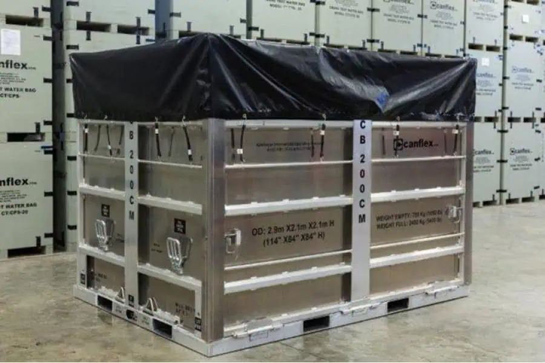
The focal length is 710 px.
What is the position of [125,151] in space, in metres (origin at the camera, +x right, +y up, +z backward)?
(-1.11, 0.23, -5.38)

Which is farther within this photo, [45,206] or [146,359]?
[45,206]

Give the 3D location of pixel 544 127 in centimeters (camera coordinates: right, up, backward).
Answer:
(527, 105, -1384)

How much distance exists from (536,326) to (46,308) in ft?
12.5

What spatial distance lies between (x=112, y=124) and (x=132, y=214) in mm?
777

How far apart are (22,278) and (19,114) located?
2020mm

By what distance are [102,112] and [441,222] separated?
2971 mm

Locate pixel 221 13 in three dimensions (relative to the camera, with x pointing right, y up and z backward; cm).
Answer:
(-65, 213, -902)

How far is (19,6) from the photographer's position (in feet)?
25.6

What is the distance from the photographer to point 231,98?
4.55 m

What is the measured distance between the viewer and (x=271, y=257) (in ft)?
16.3

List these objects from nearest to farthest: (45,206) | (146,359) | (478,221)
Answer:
1. (146,359)
2. (45,206)
3. (478,221)

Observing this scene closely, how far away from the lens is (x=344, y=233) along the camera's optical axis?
17.6 feet

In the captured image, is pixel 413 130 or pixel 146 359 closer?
pixel 146 359

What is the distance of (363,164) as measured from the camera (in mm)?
5379

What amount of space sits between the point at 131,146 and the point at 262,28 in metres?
4.53

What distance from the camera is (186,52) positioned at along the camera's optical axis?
4.63 metres

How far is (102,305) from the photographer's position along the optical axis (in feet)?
18.9

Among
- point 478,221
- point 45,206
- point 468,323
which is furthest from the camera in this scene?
point 478,221

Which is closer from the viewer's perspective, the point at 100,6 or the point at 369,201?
the point at 369,201

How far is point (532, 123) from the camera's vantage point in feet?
44.5

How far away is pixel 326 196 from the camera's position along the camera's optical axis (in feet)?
17.2

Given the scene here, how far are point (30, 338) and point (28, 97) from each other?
3.77 m
